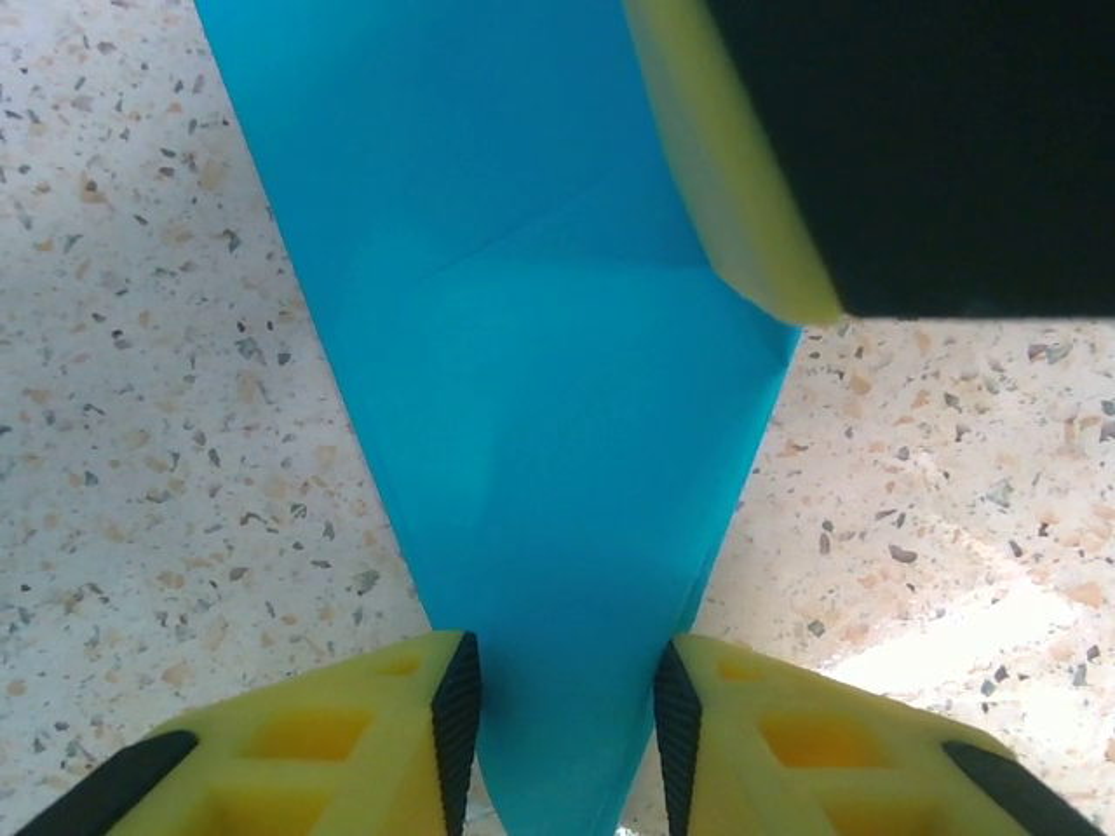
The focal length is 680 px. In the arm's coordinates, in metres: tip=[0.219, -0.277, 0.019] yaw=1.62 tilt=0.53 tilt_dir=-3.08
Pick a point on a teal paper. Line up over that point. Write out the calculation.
Teal paper: pixel (560, 387)
Going straight down, the gripper lands at: (567, 643)
Offset right in the image ~ -0.001 m
Offset up in the image ~ 0.040 m
Image right, in the arm's axes = (cos(yaw), sin(yaw)) = (cos(1.62), sin(1.62)) = (-0.049, 0.999)
Image up, in the arm's axes = (-sin(yaw), cos(yaw)) = (-0.999, -0.049)
Move = offset right * image right + offset up * image up = -0.001 * (-0.049, 0.999) + 0.040 * (-0.999, -0.049) = (-0.040, -0.003) m
Goal = tip + move = (0.219, -0.277) + (-0.040, -0.003) = (0.179, -0.280) m
Distance to move = sqrt((-0.040)**2 + (-0.003)**2) = 0.040 m
Lined up to begin with (within 0.02 m)? 0.040 >= 0.02, so no
